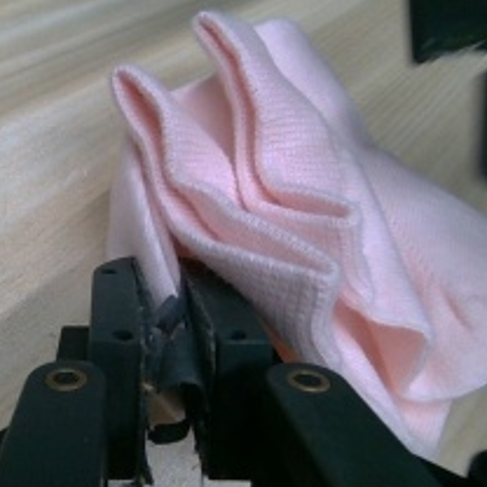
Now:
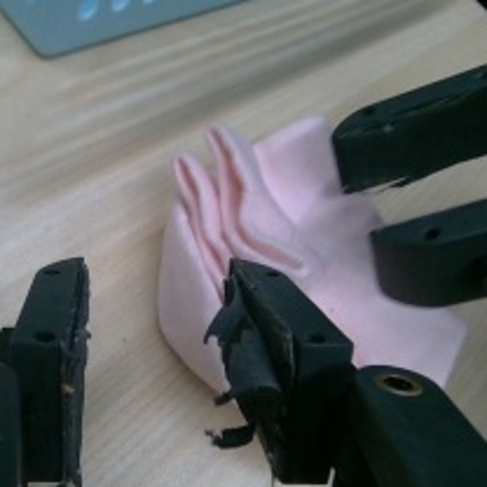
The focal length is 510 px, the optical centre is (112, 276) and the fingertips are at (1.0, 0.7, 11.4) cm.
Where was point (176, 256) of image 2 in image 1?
[128, 221]
